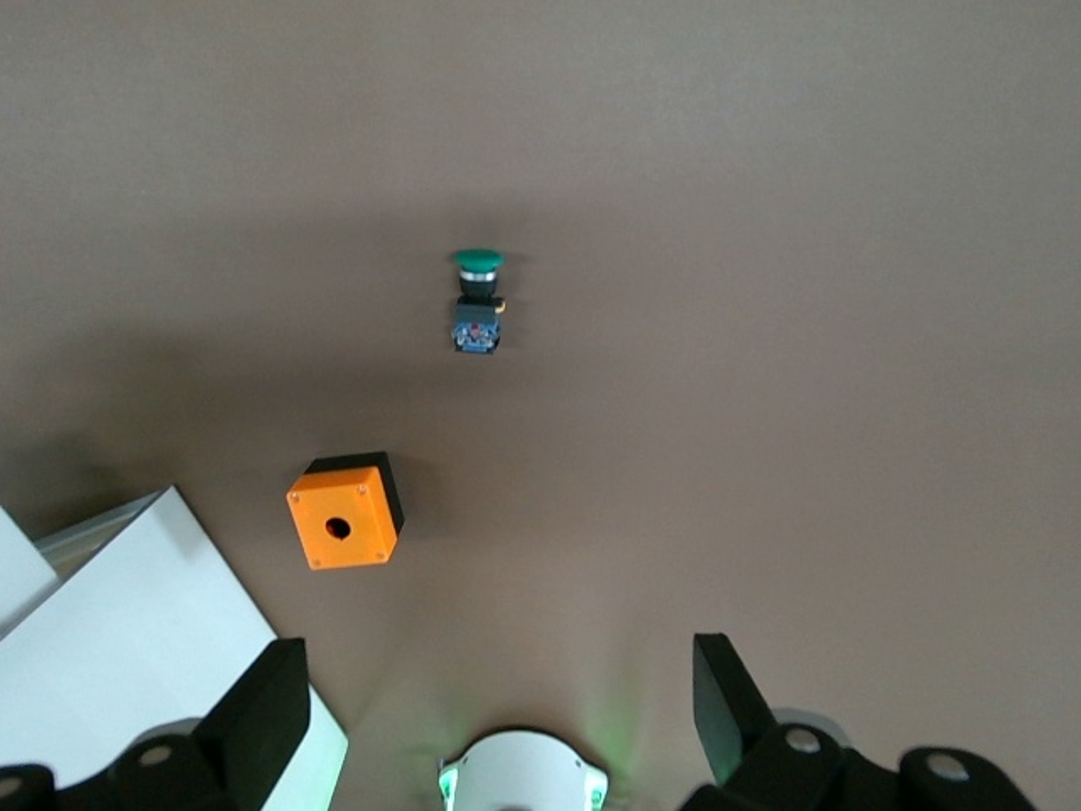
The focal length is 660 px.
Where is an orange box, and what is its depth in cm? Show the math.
Pixel: (343, 502)
Endpoints: (339, 456), (352, 565)
Apparent size = √((352 - 339)² + (565 - 456)²) = 110 px
Real size ≈ 9.8 cm
Depth = focal length × real size / apparent size = 660 × 9.8 / 110 = 58.8 cm
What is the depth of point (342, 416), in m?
0.59
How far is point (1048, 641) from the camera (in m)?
0.65
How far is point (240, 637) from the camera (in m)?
0.63
